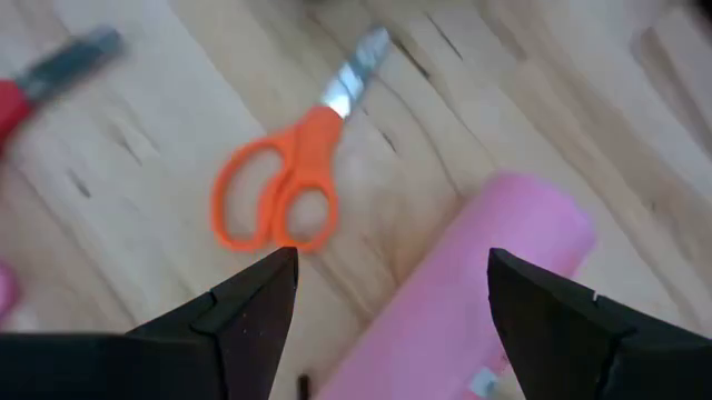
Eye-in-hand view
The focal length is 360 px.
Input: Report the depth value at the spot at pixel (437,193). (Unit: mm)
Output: Roughly 180mm
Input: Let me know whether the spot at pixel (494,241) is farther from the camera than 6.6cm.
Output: Yes
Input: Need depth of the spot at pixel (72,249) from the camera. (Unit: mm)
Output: Roughly 162mm
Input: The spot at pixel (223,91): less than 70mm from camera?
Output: No
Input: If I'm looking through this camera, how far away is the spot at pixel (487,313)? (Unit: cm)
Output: Roughly 13.2cm
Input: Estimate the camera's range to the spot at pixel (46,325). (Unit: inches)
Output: Roughly 6.3in
